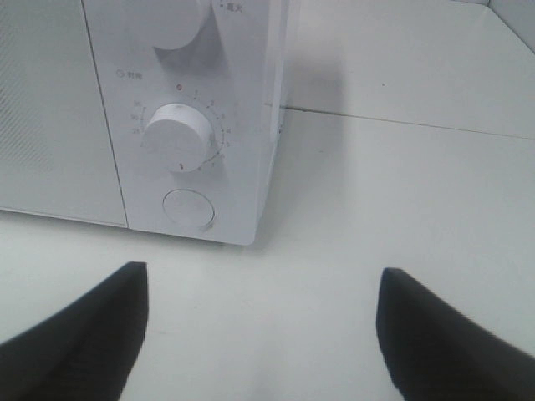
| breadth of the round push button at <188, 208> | 3.5 centimetres |
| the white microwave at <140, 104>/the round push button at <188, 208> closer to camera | the white microwave |
